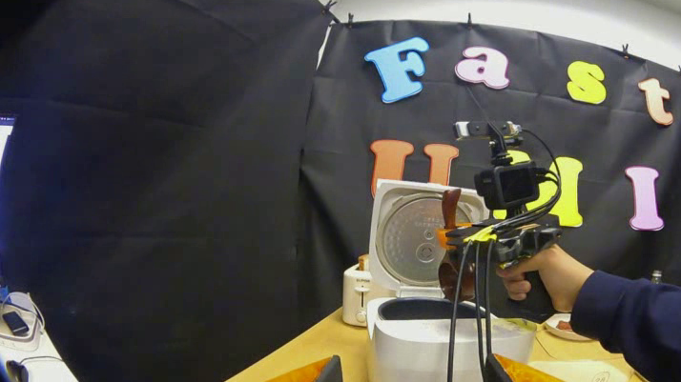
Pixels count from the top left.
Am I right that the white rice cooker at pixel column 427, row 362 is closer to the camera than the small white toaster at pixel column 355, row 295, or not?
yes
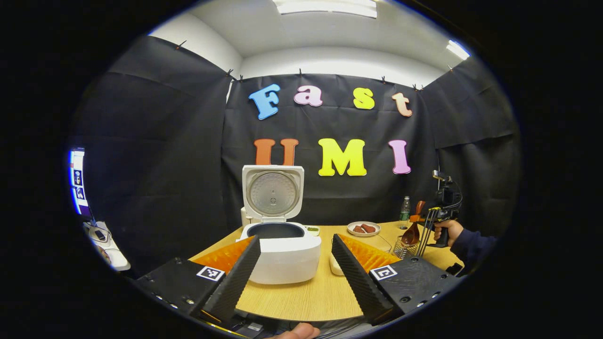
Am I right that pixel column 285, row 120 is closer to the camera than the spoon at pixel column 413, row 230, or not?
no
